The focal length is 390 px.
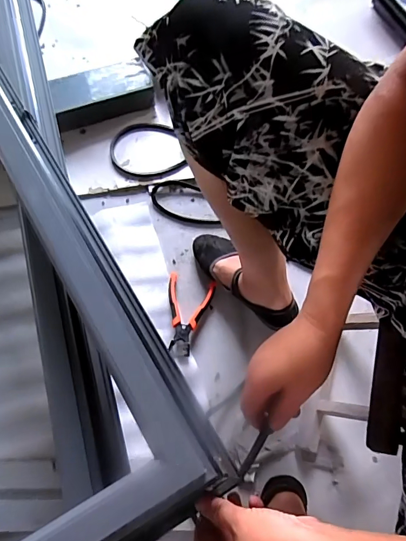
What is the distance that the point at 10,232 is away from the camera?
2.569 feet

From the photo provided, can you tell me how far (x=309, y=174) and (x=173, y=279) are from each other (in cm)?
40.0

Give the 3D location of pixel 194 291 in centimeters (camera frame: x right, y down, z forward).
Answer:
(-1.9, 4.6, 79.1)

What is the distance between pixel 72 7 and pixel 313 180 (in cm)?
110.9

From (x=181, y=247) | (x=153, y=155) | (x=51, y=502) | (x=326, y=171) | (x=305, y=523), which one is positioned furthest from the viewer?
(x=153, y=155)

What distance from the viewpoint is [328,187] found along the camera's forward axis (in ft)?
1.339

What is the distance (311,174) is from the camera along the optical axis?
41.2 centimetres

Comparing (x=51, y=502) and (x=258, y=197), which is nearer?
(x=258, y=197)

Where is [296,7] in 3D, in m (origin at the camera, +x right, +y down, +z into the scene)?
(0.293, -0.826, 1.335)

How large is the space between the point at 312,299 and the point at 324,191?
0.124 meters

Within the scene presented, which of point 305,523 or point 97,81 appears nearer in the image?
point 305,523

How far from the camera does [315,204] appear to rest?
0.419 meters

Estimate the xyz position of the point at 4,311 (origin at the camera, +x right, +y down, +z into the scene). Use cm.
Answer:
(-38.2, 8.0, 72.2)

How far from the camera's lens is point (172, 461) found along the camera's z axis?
12.63 inches

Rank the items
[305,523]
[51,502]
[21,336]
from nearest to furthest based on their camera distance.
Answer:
[305,523]
[51,502]
[21,336]

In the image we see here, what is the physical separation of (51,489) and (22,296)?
35.9 centimetres

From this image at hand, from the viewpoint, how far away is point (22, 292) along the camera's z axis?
2.418ft

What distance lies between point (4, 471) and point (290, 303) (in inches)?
21.61

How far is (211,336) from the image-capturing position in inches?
29.04

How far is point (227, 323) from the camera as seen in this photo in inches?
29.86

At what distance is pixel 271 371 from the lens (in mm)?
359

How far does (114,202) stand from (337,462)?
0.676 meters

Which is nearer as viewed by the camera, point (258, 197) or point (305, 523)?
point (305, 523)
